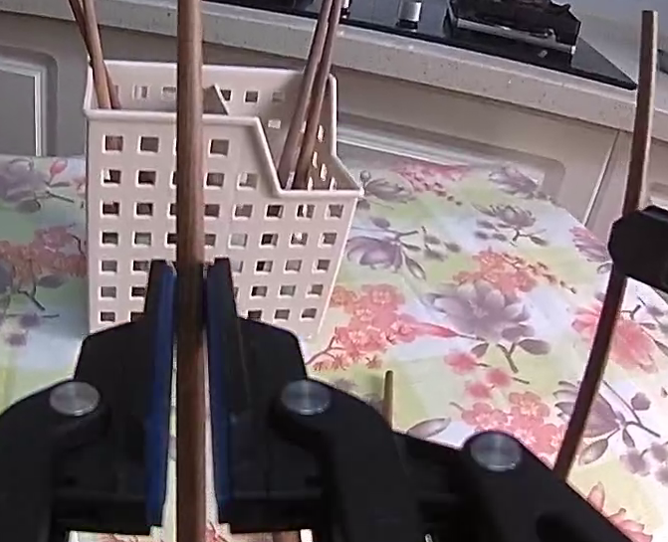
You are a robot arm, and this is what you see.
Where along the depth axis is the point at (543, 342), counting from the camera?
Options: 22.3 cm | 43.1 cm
43.1 cm
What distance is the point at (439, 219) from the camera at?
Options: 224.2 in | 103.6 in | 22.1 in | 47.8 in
22.1 in
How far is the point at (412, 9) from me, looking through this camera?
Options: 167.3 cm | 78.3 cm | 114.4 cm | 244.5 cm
78.3 cm
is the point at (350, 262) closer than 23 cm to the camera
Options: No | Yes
No
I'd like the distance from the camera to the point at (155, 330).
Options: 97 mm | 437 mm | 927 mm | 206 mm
97 mm
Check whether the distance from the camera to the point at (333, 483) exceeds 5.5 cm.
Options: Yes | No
Yes
